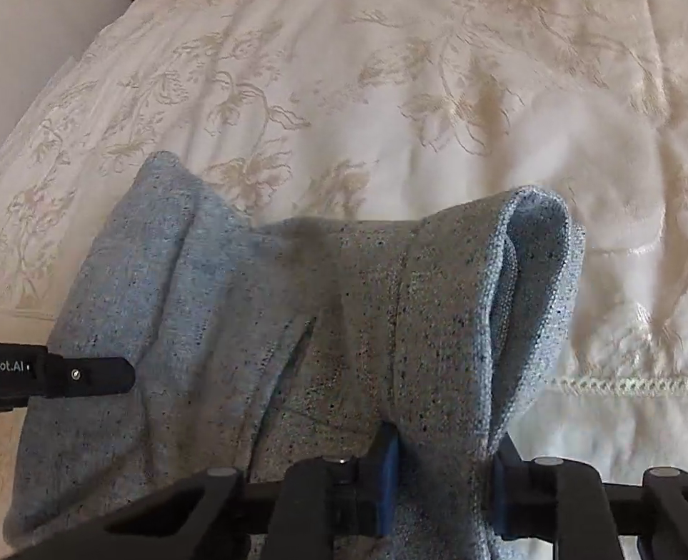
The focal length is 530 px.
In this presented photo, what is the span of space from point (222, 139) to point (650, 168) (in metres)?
0.314

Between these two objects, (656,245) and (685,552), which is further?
(656,245)

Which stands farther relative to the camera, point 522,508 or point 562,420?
point 562,420

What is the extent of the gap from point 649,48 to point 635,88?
0.157ft

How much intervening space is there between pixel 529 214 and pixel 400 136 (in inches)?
7.78

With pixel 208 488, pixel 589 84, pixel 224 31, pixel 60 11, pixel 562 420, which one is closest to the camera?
pixel 208 488

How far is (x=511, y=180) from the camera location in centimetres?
27.3

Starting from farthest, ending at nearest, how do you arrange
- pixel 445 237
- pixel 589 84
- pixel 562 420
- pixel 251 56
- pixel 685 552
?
pixel 251 56 > pixel 589 84 > pixel 562 420 > pixel 445 237 > pixel 685 552

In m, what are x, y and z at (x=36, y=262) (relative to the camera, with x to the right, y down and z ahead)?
(-0.293, -0.020, 0.441)

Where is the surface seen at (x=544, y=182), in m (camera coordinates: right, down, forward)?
(0.104, -0.053, 0.263)

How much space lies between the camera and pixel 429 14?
0.398 m

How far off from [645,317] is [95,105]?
0.652 metres

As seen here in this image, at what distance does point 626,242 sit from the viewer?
0.741ft

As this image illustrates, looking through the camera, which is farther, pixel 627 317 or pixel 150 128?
pixel 150 128

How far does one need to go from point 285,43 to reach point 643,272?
38.4 centimetres

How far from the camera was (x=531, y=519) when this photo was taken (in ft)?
0.290

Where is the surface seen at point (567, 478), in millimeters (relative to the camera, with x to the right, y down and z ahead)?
(39, 36, 84)

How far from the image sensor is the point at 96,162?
49.1 centimetres

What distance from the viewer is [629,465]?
176 mm

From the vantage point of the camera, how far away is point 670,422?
0.177 m

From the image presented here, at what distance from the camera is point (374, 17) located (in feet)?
1.405

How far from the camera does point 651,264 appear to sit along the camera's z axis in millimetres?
217

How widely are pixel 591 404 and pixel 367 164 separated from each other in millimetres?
198
